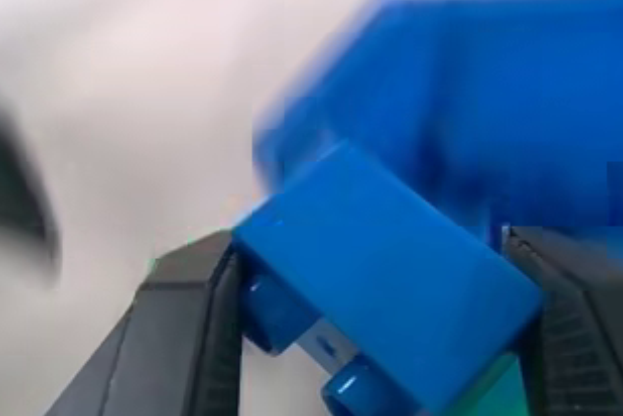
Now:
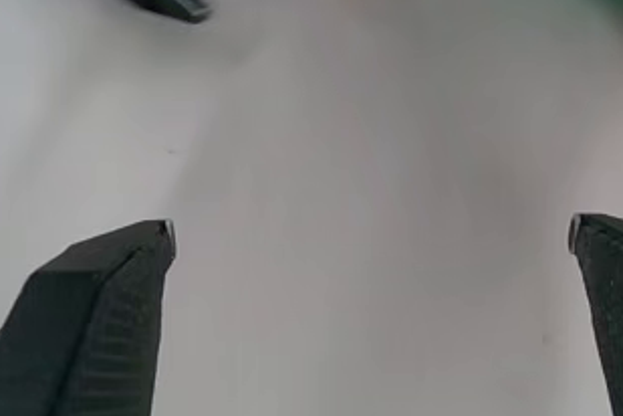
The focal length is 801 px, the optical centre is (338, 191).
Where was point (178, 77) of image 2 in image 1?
out of view
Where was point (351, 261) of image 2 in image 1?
out of view
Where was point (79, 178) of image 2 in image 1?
out of view
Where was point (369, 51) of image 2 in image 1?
out of view
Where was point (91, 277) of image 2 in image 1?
on the gripper
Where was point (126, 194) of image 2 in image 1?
out of view
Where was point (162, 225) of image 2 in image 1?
on the gripper
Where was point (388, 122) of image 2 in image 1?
out of view
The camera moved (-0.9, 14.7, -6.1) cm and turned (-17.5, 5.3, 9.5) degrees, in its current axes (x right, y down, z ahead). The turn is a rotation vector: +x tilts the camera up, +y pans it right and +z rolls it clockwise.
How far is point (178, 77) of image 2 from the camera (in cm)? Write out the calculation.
In image 1: out of view, so can't triangulate
Depth by eye ≈ 19.8 cm
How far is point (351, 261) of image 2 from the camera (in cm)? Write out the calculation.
In image 1: out of view, so can't triangulate
Depth by eye ≈ 17.3 cm
